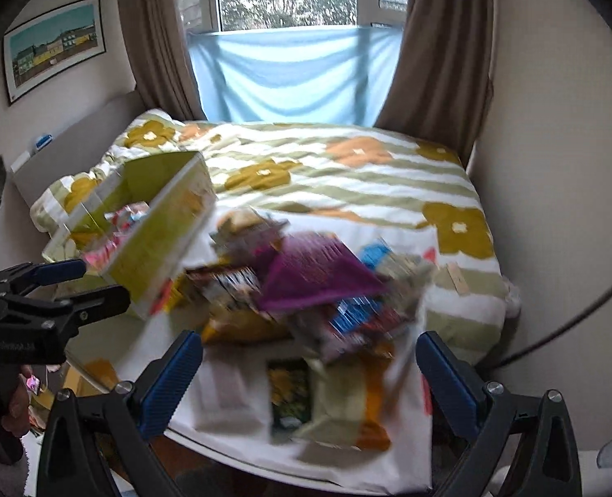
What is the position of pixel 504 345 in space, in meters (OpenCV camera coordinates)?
(0.660, 0.313, 0.605)

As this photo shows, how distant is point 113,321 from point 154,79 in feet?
5.379

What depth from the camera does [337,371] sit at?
23.4cm

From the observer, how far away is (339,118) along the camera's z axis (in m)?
1.386

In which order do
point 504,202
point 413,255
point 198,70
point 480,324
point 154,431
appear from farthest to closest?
point 198,70 > point 504,202 > point 480,324 > point 413,255 > point 154,431

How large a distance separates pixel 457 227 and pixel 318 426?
677 mm

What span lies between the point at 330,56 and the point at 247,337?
4.849 ft

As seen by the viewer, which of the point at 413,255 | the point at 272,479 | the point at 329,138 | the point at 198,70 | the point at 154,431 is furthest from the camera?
the point at 198,70

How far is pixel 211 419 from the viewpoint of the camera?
0.746 feet

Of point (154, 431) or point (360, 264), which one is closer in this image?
point (154, 431)

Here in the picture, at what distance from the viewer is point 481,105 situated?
88.3 centimetres

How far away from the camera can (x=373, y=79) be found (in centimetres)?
117.3

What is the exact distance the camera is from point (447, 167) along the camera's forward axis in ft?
2.982

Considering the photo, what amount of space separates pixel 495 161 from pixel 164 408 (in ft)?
4.181

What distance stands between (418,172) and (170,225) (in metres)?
0.867

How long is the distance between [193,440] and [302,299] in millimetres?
213

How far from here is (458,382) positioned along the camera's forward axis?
2.75 inches

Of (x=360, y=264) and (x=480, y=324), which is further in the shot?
(x=480, y=324)

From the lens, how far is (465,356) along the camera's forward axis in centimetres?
46.7

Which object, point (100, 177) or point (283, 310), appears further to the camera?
point (100, 177)

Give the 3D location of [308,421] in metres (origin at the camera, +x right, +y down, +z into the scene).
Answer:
(0.002, 0.190, 0.233)

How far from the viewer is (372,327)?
23.0 centimetres

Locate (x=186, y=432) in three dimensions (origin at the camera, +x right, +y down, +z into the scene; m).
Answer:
(-0.140, 0.210, 0.211)
